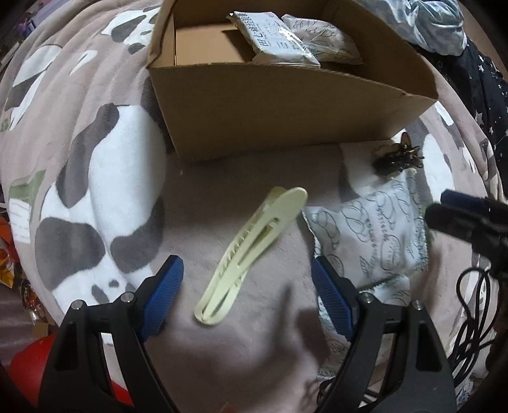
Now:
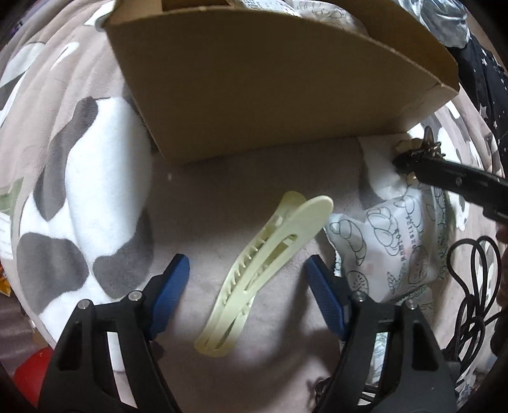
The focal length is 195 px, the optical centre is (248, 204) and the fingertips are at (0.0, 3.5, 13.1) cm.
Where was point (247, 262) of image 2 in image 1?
[240, 242]
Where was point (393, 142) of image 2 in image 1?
[373, 147]
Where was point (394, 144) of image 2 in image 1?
[374, 149]
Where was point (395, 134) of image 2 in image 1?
[375, 140]
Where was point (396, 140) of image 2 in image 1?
[376, 146]
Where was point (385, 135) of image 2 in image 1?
[366, 141]
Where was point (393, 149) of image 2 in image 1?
[373, 153]
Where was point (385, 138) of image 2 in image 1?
[365, 144]
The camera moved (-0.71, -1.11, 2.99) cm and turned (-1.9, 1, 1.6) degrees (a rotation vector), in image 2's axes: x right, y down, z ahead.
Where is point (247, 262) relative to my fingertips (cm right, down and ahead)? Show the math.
Same point in image 1: (240, 242)
Lens distortion: small
Corrected for the turn = (240, 242) rotated by (1.9, -1, -1.6) degrees = (238, 236)
Shift in y = 236 - 262 = -26 px
Pixels from centre = 236 - 204 = 32 px
Depth = (focal length * move down - pixels from centre * move ahead) / shift = (195 * (-1.11) - 32 * 2.99) / (-26) = (-216.45 - 95.68) / (-26) = -312.13 / (-26) = 12.0 cm
Right of the camera = (x - centre x) * depth / focal length = (247 - 248) * 12.0 / 195 = -0.1 cm
Down from the camera = (y - centre y) * depth / focal length = (262 - 204) * 12.0 / 195 = 3.6 cm
From the fingertips = (right, down, depth) - fingertips = (-0.1, 3.6, 12.0) - (0.0, 3.5, 13.1) = (-0.1, 0.1, -1.1) cm
Would closing now pinch that exact spot? yes
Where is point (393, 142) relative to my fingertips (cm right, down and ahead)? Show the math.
Same point in image 1: (373, 147)
Lens distortion: too large to triangulate
Depth by eye ~ 13.7 cm
Right of the camera ~ 13.4 cm
Down from the camera ~ -5.8 cm
From the fingertips = (right, down, depth) - fingertips = (13.4, -5.8, 13.7) - (0.0, 3.5, 13.1) = (13.4, -9.3, 0.6) cm
Would closing now pinch that exact spot? no
